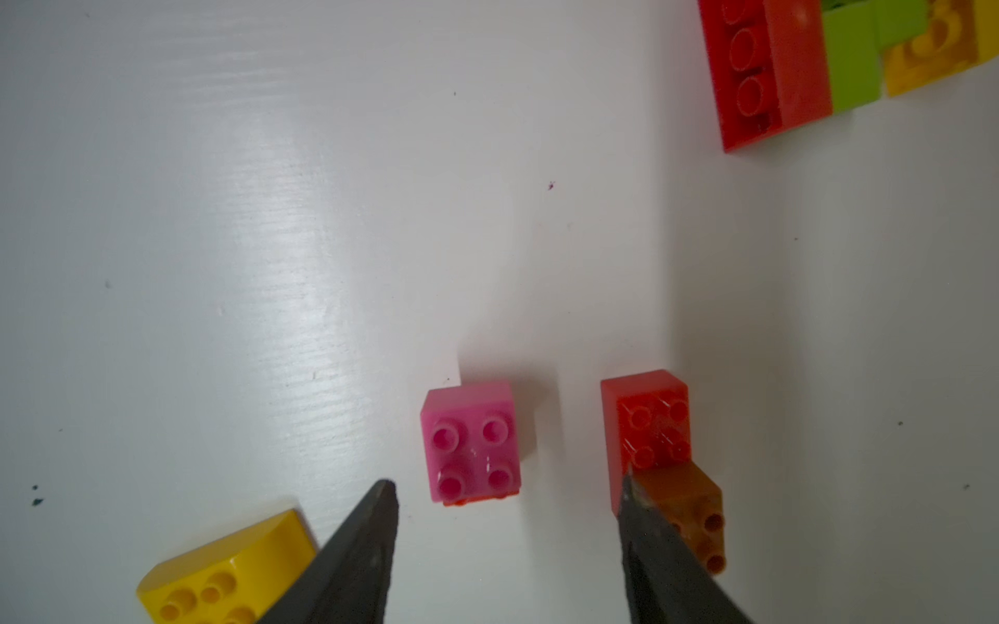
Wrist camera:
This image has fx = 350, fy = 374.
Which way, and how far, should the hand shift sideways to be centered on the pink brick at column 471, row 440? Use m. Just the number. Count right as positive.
-0.011
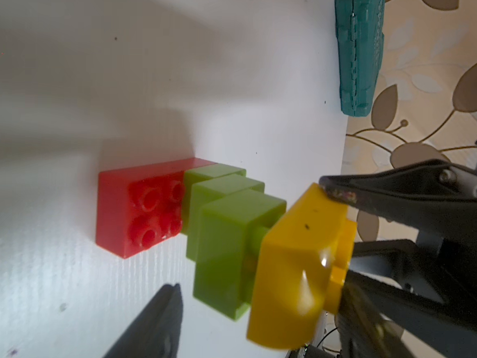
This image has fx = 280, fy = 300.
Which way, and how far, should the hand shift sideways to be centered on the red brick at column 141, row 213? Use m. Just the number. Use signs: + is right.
-0.052
